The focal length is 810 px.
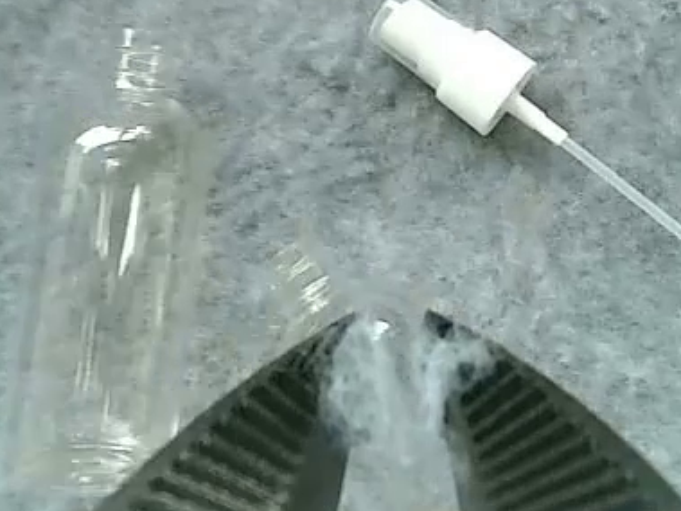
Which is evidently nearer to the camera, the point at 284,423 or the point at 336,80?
the point at 284,423

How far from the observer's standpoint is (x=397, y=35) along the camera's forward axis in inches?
8.22

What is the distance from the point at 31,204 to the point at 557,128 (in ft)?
0.478

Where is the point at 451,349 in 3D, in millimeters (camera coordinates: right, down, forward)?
(16, 13, 113)

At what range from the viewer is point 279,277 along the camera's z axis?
8.84 inches

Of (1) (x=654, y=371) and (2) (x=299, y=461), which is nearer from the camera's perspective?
(2) (x=299, y=461)

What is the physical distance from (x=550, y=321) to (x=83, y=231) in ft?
0.428

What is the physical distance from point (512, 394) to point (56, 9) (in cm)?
18.5

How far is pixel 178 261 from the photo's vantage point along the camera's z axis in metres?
0.228

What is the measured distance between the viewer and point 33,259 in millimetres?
233

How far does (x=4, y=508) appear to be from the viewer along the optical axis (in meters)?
0.233

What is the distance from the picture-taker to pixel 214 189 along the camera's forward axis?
0.227 meters

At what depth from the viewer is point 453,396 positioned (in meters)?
0.111

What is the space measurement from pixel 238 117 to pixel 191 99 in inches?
0.56

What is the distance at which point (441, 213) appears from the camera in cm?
22.0

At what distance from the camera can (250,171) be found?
0.226 metres

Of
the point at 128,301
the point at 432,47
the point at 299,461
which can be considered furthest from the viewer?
the point at 128,301

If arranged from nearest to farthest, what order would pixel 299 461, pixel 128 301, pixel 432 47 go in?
pixel 299 461 → pixel 432 47 → pixel 128 301

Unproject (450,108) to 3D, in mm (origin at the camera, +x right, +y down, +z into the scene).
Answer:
(30, -40, 220)

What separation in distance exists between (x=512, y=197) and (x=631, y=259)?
0.118 ft

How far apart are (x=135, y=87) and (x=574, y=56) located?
122 mm

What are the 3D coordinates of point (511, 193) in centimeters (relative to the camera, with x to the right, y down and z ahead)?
(4.6, -1.7, 21.7)
